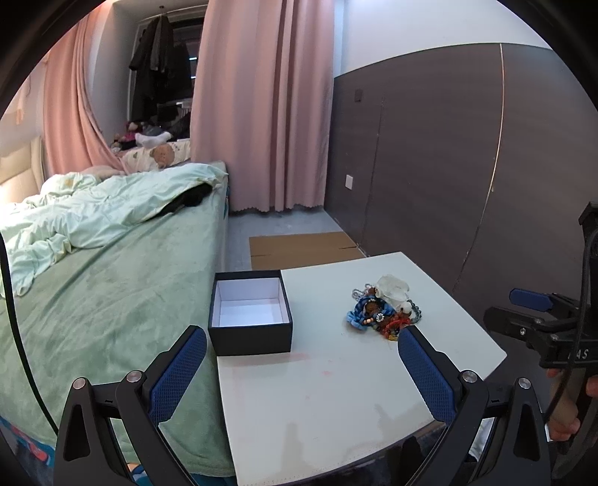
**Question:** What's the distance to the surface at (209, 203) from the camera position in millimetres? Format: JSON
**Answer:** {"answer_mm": 787}

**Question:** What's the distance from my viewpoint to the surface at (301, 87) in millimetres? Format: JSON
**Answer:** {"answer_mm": 1309}

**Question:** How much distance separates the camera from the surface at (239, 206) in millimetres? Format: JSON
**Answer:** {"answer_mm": 1729}

